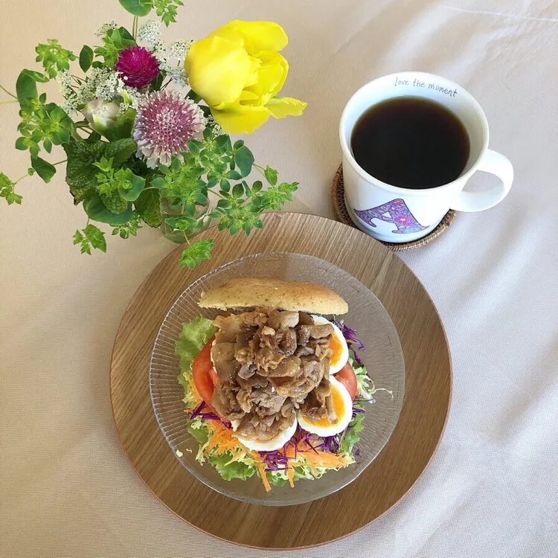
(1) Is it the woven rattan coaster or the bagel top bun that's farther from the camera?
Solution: The woven rattan coaster is the more distant one.
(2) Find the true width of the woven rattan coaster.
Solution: Probably around 3.6 inches.
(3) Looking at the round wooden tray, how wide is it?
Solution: 10.0 inches
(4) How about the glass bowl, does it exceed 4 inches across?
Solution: Yes.
